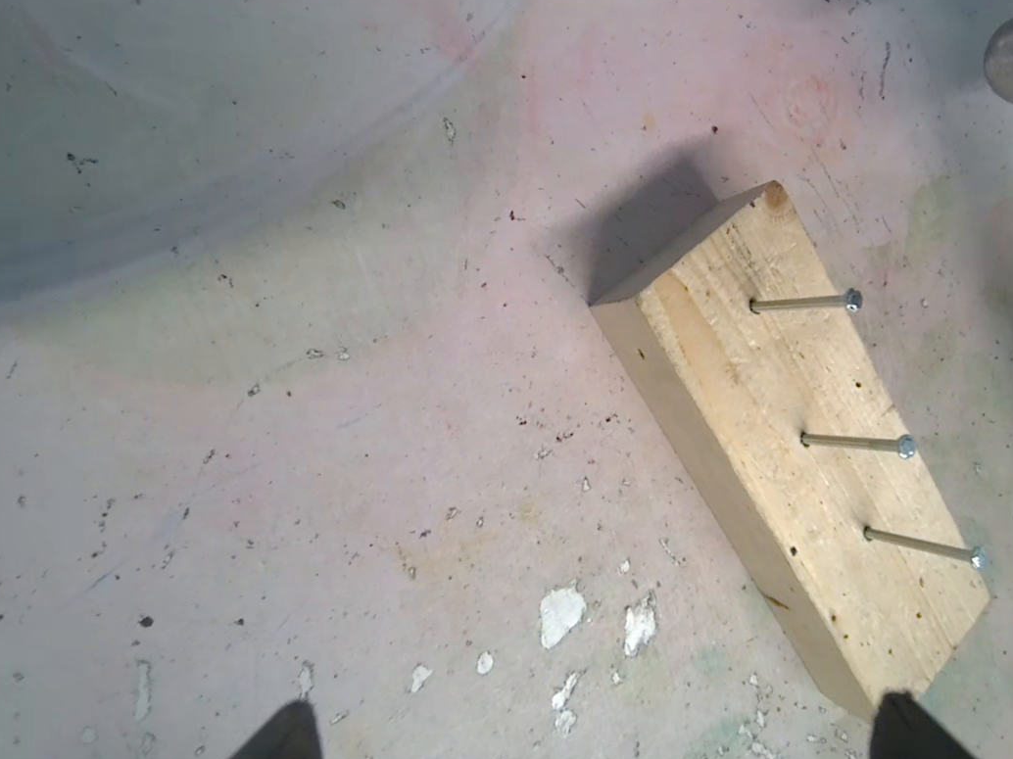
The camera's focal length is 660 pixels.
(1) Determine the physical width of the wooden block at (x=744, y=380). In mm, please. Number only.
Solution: 85
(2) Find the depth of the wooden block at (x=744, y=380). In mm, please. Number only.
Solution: 241
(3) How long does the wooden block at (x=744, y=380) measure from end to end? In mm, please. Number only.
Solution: 202
